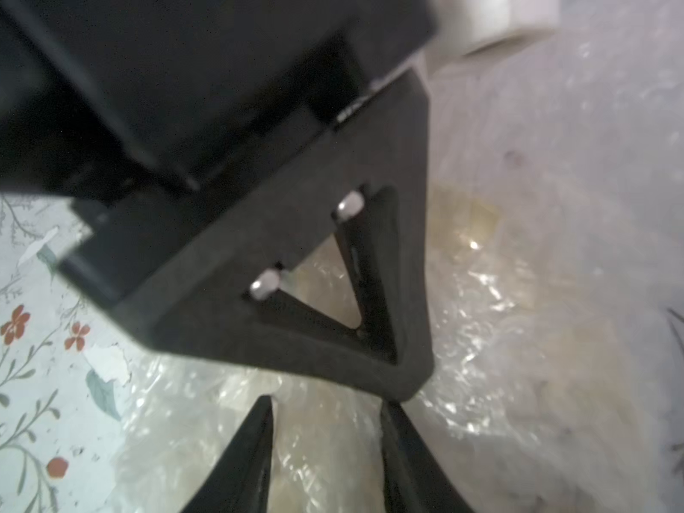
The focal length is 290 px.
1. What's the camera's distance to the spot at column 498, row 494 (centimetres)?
Roughly 10.1 centimetres.
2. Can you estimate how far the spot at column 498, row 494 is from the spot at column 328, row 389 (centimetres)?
Approximately 6.5 centimetres.
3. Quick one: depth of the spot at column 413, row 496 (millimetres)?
Estimated at 63 millimetres.
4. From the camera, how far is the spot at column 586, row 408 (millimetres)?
106 millimetres, roughly.
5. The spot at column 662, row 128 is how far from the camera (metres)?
It's about 0.137 metres away.
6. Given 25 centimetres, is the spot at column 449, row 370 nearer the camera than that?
Yes
